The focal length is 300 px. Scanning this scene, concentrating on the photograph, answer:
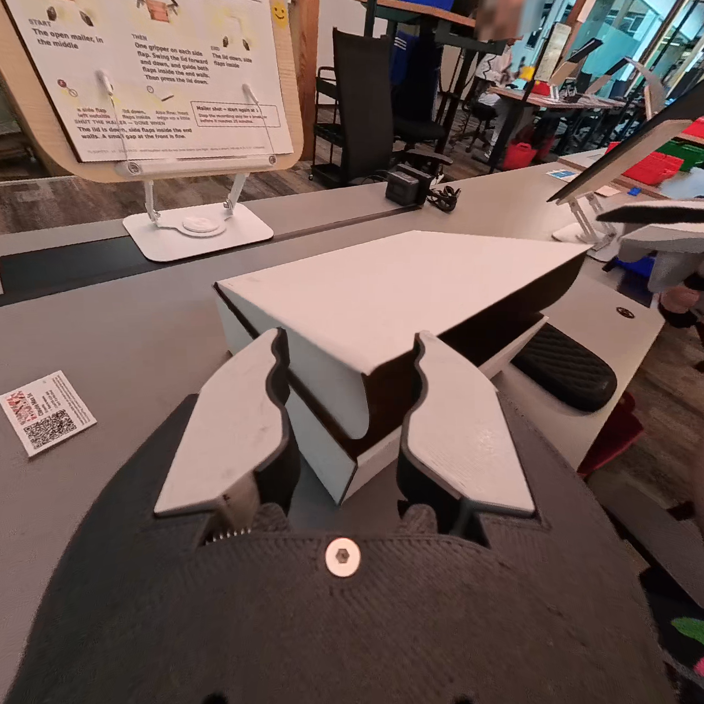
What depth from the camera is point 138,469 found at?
68 mm

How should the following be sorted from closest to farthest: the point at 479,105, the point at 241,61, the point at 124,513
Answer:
the point at 124,513
the point at 241,61
the point at 479,105

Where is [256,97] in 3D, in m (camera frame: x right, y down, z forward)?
(-0.139, -0.372, 0.432)

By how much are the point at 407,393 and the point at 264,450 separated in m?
0.13

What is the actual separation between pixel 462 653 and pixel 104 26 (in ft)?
1.83

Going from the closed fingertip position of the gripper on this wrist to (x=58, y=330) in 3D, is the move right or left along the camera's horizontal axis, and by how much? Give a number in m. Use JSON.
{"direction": "left", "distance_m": 0.351}

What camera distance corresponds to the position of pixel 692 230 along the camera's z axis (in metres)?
0.23

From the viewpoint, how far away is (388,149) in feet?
4.72

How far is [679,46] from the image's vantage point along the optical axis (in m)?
4.25

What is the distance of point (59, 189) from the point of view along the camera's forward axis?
1.92 m

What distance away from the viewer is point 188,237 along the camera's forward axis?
1.716ft

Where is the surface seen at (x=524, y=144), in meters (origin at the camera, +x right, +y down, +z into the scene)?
(2.170, -2.614, 3.724)

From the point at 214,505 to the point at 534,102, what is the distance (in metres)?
4.54

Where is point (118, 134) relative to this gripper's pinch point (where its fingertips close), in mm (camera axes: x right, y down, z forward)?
(-277, -250, 208)

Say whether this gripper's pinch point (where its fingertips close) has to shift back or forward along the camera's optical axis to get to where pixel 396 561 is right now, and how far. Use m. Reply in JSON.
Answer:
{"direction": "back", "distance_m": 0.095}

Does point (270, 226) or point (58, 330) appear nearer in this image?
point (58, 330)

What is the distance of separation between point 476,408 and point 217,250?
545 mm

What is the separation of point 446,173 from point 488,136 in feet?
5.38

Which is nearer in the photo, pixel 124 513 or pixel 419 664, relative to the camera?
pixel 419 664

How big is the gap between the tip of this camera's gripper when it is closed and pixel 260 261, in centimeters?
43.0

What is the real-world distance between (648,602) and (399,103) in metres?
3.62

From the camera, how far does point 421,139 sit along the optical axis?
2702 millimetres

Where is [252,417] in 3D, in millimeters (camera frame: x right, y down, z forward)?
(-28, 18, 82)

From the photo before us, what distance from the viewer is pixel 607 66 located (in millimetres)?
4638

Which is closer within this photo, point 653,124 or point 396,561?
point 396,561

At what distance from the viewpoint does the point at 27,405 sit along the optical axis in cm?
29.1

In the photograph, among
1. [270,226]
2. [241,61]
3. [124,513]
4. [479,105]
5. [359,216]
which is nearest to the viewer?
[124,513]
